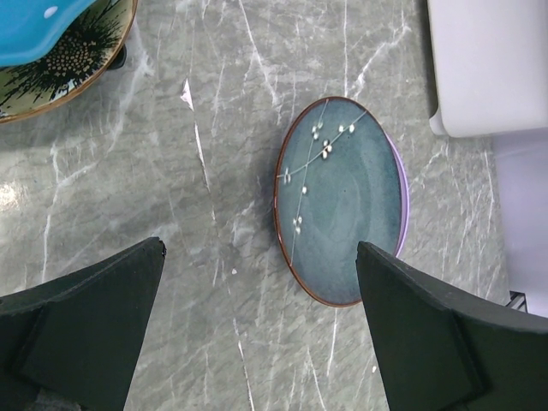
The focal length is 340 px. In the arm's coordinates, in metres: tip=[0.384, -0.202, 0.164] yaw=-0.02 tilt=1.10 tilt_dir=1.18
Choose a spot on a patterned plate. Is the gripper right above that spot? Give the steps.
Patterned plate: pixel (341, 187)
Spot straight below the gripper: (158, 242)
Gap right in the image ≈ 0.186 m
Gap up in the image ≈ 0.061 m
Image right, in the arm's axes = (cos(yaw), sin(yaw)) = (cos(-0.02), sin(-0.02)) = (1.000, -0.020)
Image up, in the arm's axes = (-sin(yaw), cos(yaw)) = (0.020, 1.000)
Move = gap right · image right + gap up · image up = 0.186 · (1.000, -0.020) + 0.061 · (0.020, 1.000) = (0.187, 0.057) m
Goal = tip + move = (0.384, -0.202) + (0.187, 0.057) = (0.571, -0.145) m
Length of the move = √(0.187² + 0.057²) = 0.195 m
Lined up (within 0.02 m)? 0.195 ≥ 0.02, so no
